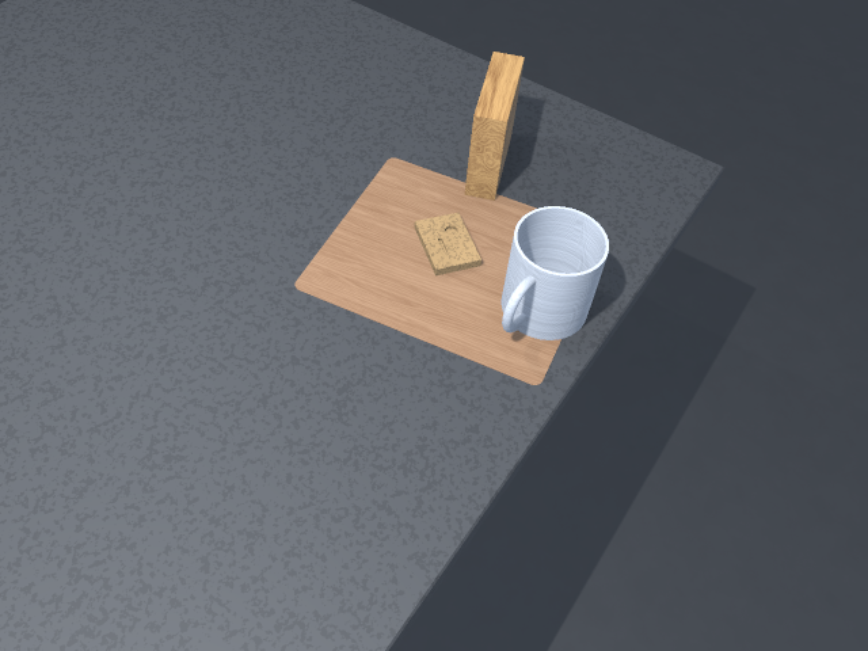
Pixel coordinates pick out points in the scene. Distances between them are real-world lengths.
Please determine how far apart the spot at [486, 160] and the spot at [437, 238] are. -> 4.0 inches.
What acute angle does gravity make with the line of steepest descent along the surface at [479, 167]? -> 0 degrees.
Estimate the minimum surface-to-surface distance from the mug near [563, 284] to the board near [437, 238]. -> 1.5 inches.
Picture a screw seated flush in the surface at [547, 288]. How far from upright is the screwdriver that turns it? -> 90 degrees.
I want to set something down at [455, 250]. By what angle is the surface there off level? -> 0 degrees.
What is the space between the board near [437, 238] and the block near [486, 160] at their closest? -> 1.6 inches.
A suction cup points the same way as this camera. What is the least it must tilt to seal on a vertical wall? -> 53 degrees.
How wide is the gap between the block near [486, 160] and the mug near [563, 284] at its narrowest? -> 4.4 inches.
